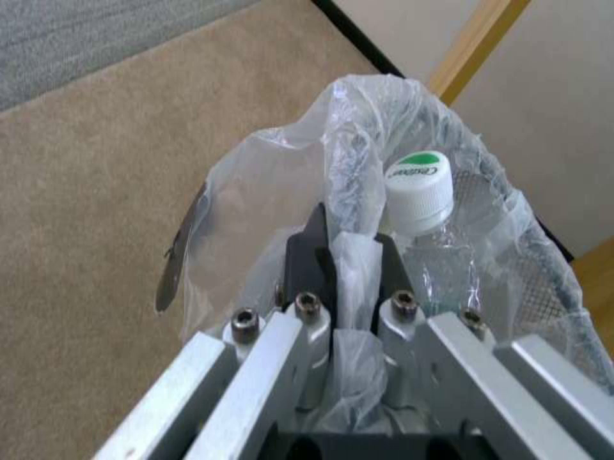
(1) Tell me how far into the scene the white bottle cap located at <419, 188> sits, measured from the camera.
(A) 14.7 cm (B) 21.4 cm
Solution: (A)
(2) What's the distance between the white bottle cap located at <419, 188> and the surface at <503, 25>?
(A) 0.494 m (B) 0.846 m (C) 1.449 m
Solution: (A)
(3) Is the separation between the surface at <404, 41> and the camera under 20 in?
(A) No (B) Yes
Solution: (A)
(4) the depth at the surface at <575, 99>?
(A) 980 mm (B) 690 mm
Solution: (A)
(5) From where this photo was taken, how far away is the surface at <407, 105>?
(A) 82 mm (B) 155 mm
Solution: (B)
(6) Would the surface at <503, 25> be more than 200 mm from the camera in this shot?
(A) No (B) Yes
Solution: (B)
